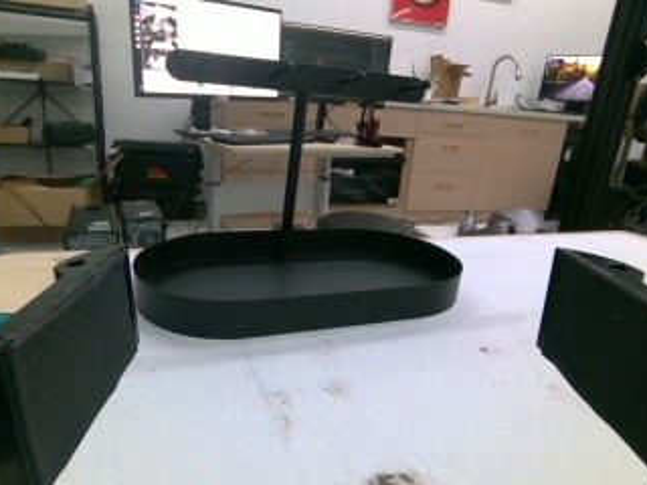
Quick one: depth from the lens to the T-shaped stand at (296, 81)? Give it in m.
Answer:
0.4 meters
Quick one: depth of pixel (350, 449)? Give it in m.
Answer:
0.2 meters
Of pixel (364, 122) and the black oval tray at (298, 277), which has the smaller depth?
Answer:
the black oval tray at (298, 277)
